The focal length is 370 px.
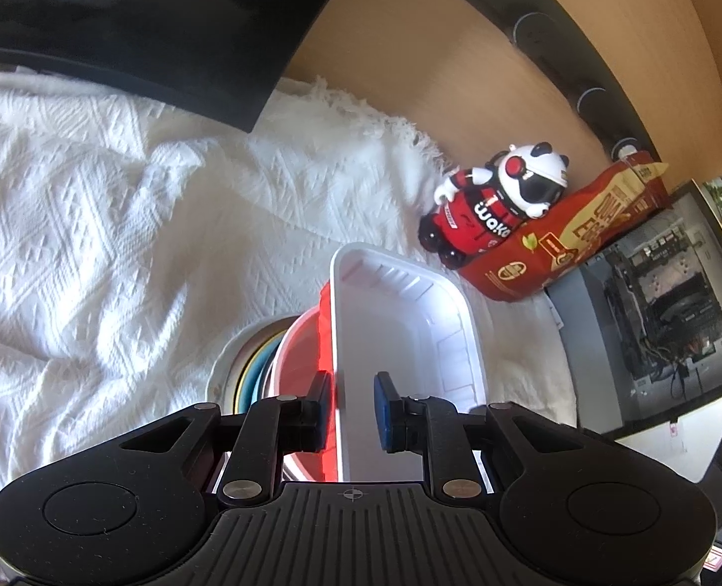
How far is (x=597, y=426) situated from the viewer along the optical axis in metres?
0.521

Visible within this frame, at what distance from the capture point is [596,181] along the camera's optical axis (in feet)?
1.238

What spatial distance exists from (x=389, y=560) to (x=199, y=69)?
35.1 centimetres

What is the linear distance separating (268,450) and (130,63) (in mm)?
343

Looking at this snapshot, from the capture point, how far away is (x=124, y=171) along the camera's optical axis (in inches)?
10.27

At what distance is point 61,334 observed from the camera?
21.0 centimetres

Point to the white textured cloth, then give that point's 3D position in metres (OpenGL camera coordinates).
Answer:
[101, 202], at (-0.209, 0.073, -0.240)

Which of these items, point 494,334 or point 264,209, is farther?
point 494,334

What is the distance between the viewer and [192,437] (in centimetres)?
7.3

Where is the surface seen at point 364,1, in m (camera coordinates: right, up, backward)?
(0.007, 0.326, -0.322)

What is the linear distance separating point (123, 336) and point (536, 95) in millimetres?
553

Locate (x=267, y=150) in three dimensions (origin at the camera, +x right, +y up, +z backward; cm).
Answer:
(-10.4, 15.8, -38.2)

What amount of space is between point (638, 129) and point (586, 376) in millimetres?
434

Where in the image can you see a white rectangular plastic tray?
(400,331)

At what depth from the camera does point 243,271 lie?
0.351m

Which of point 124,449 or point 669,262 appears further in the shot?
point 669,262

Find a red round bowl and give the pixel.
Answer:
[303,356]

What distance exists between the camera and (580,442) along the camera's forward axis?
69 millimetres

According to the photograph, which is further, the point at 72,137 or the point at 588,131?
the point at 588,131

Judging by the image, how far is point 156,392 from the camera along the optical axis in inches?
9.67
